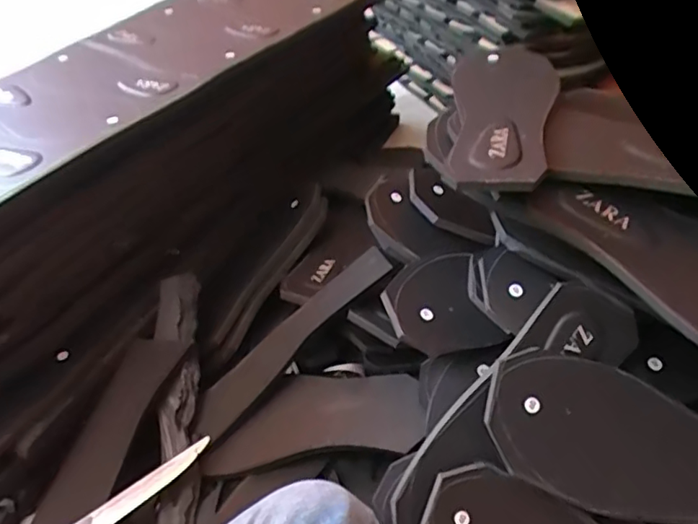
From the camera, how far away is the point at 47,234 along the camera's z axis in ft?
1.684

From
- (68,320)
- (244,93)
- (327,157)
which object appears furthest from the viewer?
(327,157)

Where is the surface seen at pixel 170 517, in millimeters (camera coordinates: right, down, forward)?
(-163, 234, 520)

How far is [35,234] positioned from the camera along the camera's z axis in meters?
0.504

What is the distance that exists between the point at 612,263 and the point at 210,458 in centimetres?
39.9

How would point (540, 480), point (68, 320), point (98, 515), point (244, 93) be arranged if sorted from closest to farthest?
point (540, 480)
point (98, 515)
point (68, 320)
point (244, 93)

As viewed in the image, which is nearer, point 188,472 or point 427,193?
point 188,472

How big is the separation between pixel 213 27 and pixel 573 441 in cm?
71.8

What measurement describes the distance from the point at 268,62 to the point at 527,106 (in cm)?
33.2

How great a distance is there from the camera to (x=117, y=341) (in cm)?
59.9

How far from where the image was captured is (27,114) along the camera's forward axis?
2.051ft

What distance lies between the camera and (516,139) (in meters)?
0.459

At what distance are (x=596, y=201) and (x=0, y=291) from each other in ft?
1.626

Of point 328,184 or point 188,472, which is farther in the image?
point 328,184

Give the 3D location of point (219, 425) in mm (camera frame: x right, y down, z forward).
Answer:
(-126, 159, 553)

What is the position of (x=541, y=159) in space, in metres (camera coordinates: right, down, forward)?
(0.148, -0.078, 0.436)

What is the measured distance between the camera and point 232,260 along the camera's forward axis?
714mm

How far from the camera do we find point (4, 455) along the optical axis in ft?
1.649

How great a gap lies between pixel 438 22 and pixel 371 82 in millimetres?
198

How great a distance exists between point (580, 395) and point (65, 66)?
25.79 inches

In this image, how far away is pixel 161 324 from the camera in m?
0.604

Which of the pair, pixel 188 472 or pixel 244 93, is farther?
pixel 244 93

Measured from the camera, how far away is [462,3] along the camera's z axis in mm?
957
